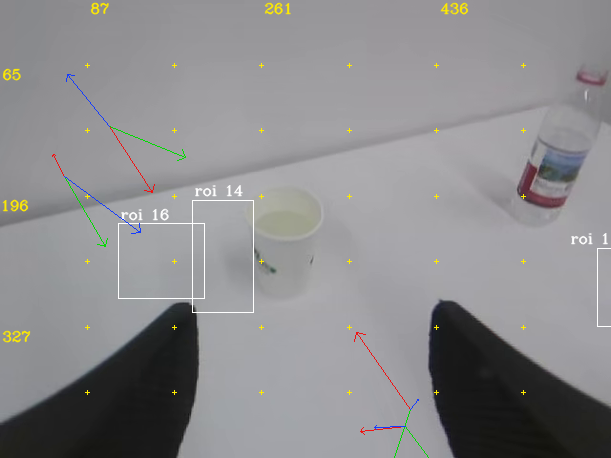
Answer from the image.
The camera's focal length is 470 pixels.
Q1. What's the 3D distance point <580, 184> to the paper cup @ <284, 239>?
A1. 53.1 cm

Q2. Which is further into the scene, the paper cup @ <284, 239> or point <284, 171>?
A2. point <284, 171>

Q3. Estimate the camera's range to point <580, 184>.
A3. 73.2 cm

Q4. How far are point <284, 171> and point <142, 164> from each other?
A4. 20.6 cm

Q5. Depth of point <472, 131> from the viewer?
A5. 83.8 cm

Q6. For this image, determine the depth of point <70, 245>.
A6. 59.4 cm

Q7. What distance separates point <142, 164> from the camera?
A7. 66.6 cm

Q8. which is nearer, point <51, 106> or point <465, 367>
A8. point <465, 367>

